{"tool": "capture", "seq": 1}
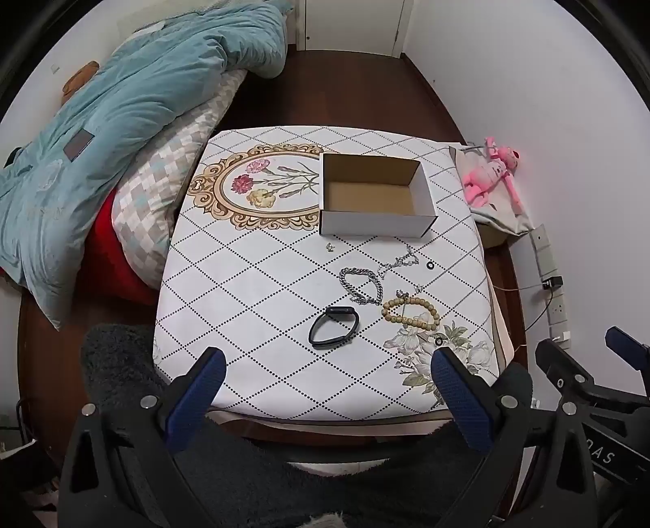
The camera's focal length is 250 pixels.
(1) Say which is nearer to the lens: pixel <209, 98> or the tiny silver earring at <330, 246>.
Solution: The tiny silver earring at <330, 246>
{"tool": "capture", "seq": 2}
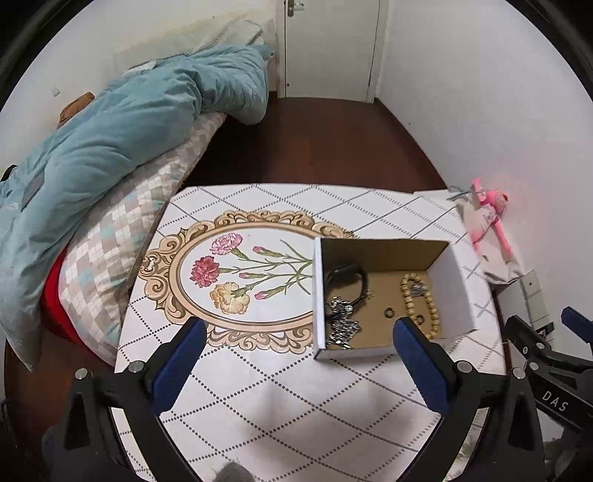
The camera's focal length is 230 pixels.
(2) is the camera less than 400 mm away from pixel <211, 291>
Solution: Yes
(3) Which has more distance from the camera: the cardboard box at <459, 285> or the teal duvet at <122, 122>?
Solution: The teal duvet
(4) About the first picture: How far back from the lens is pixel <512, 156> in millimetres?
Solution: 648 mm
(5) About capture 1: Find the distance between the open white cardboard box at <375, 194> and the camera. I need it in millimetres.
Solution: 427 mm
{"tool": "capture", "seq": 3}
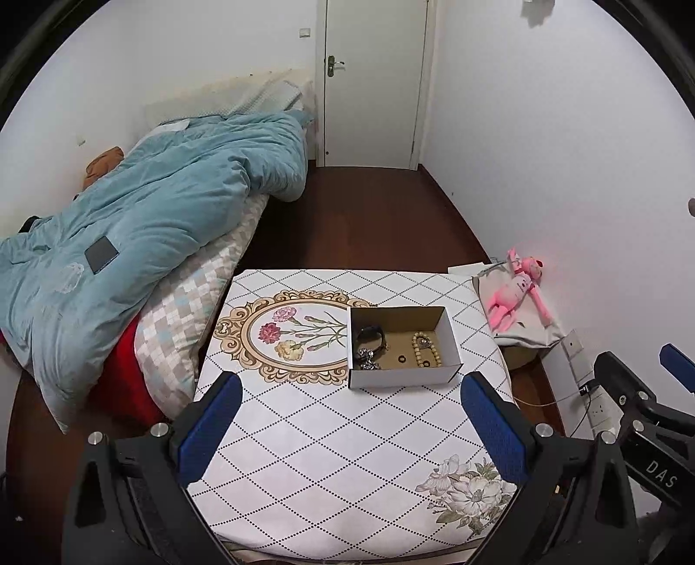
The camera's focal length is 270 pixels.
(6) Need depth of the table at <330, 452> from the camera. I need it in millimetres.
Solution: 345 mm
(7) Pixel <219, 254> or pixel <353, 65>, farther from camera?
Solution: Pixel <353, 65>
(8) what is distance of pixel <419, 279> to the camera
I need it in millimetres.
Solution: 599 mm
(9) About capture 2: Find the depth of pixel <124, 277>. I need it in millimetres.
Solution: 298 mm
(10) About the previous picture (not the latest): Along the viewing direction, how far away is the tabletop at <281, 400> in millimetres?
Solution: 208 mm
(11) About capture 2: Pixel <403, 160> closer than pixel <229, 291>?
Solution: No
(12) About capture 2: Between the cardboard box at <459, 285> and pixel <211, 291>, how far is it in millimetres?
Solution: 309 mm
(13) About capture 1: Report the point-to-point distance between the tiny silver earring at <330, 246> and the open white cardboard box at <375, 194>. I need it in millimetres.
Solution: 135 mm
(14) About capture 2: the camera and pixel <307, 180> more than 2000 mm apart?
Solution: No
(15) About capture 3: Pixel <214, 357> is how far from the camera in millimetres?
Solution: 439 mm
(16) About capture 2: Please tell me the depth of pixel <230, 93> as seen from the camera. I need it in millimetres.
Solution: 588 mm
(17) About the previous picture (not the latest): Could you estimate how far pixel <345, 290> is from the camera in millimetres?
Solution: 279 mm
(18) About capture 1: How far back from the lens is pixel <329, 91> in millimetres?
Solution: 1220 mm
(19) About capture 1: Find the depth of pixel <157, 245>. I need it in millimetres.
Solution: 397 mm
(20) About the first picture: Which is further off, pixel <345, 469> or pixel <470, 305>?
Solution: Pixel <470, 305>
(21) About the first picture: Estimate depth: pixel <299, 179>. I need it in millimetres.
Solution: 434 mm
